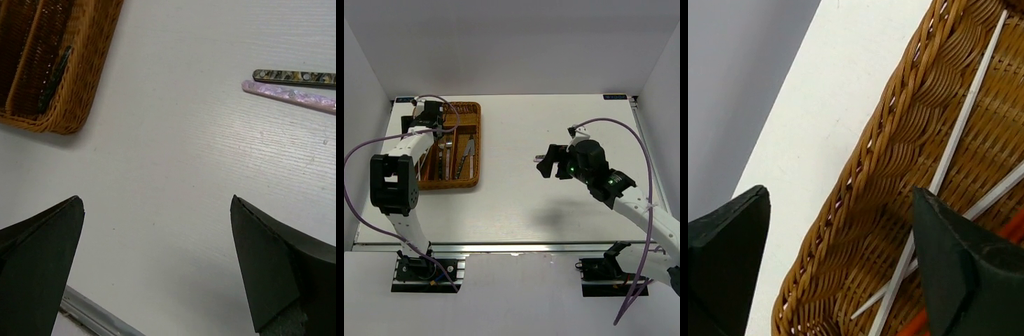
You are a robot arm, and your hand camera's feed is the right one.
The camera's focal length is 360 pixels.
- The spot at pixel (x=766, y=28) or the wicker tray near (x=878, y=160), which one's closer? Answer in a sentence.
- Comparing how far the wicker tray near (x=878, y=160) and the spot at pixel (x=766, y=28) are from the camera, the nearer is the wicker tray near (x=878, y=160).
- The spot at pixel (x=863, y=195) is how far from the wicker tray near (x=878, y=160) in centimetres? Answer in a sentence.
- The 3D distance between the wicker tray near (x=878, y=160) and the spot at pixel (x=863, y=195) comes to 2.7 centimetres.
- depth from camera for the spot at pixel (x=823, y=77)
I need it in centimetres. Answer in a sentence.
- From where the picture was taken, the spot at pixel (x=823, y=77) is about 29.5 centimetres away.
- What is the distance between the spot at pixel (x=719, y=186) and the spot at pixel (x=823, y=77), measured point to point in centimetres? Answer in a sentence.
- The spot at pixel (x=823, y=77) lies at a distance from the spot at pixel (x=719, y=186) of about 16.9 centimetres.
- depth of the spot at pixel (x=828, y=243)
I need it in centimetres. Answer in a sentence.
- Measured from the camera, the spot at pixel (x=828, y=243) is 22.6 centimetres away.
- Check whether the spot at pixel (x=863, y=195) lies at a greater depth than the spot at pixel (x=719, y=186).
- No
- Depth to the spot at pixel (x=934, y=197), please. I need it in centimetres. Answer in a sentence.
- The spot at pixel (x=934, y=197) has a depth from the camera of 12.8 centimetres.
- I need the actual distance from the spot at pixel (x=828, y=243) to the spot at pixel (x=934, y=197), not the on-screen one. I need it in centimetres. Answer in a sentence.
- The spot at pixel (x=828, y=243) and the spot at pixel (x=934, y=197) sit about 11.3 centimetres from each other.
